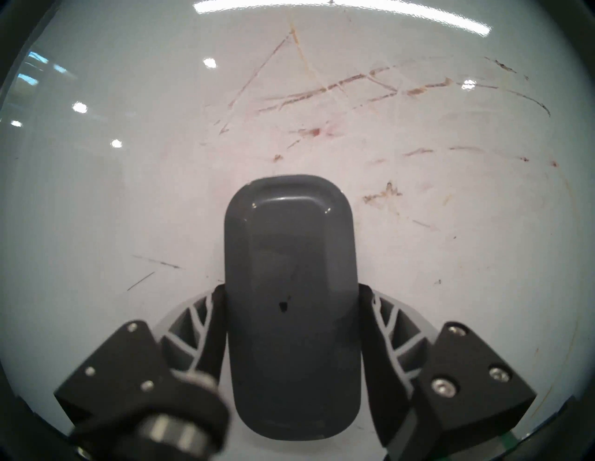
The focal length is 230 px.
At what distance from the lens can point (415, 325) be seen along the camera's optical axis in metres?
0.073

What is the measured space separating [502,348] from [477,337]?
89mm

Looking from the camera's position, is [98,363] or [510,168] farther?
[510,168]

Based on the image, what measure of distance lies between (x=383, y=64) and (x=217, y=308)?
156 mm

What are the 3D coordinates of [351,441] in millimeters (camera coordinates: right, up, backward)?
(34, -131, -117)

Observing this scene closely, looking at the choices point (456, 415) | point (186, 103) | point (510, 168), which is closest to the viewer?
point (456, 415)

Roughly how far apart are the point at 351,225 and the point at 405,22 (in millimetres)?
142

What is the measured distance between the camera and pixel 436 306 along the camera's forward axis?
0.375 feet

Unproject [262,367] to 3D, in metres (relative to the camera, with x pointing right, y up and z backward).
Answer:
(-0.014, -0.060, -0.094)

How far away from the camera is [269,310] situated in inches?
3.65

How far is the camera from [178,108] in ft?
0.443

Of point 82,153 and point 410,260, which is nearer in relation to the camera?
point 410,260

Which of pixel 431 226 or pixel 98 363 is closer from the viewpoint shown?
pixel 98 363

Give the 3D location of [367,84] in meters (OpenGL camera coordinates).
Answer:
(0.041, 0.083, -0.121)

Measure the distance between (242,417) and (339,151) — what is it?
14.5cm

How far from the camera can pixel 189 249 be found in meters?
0.132

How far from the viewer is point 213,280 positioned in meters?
0.129

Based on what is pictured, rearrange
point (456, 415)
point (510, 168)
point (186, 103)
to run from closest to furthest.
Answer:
point (456, 415), point (510, 168), point (186, 103)

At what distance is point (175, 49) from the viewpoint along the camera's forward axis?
0.137 metres

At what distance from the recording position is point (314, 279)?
9.2 centimetres

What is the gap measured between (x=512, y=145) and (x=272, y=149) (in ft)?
0.471

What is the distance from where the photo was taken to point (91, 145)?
0.472 ft

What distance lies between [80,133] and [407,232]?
0.814ft
